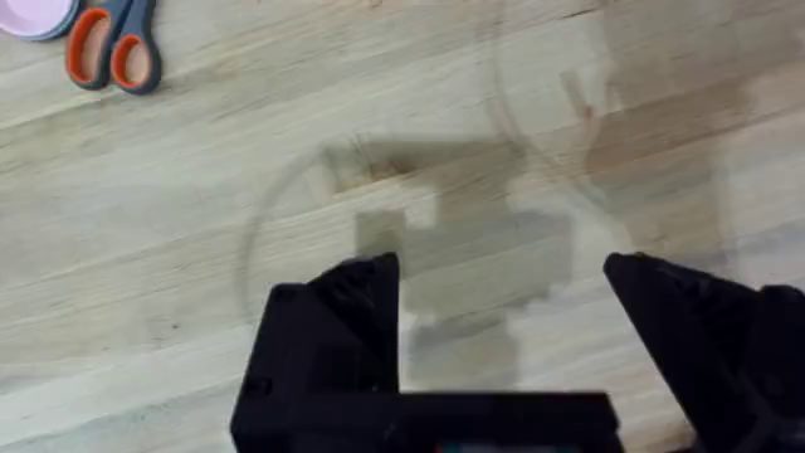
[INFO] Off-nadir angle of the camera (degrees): 4 degrees
